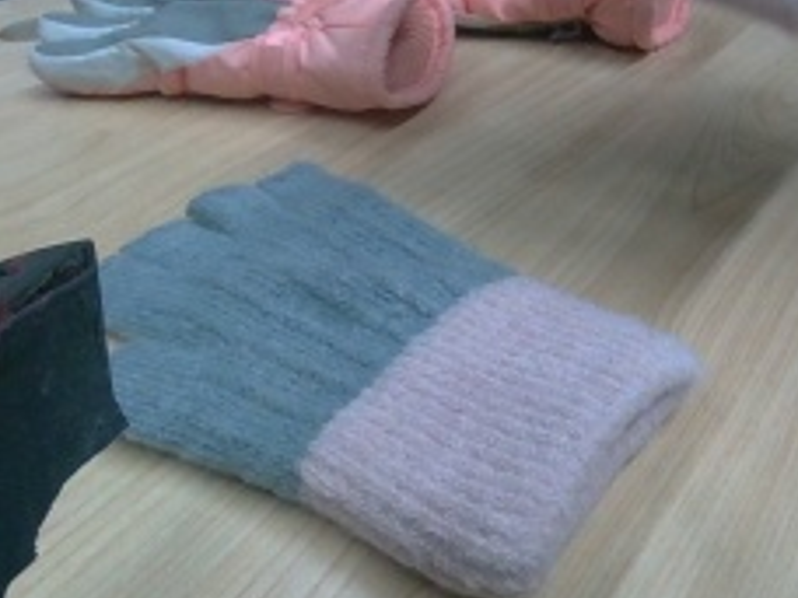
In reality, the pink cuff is 0.05m wide.
